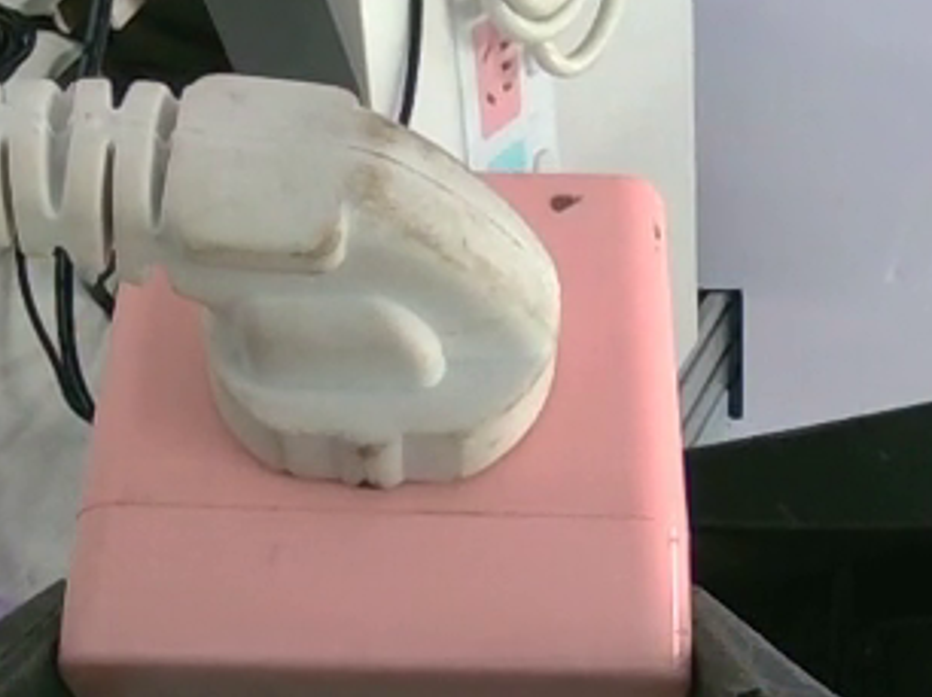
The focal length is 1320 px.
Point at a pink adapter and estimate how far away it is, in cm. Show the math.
Pixel: (357, 655)
Endpoints: (83, 505), (683, 505)
Apparent size = 683 - 83 = 600 px
True size ≈ 5.6 cm
Distance from the camera = focal length * true size / apparent size = 1320 * 5.6 / 600 = 12.3 cm
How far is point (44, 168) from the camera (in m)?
0.101
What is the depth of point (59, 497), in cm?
28.6
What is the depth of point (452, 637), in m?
0.117
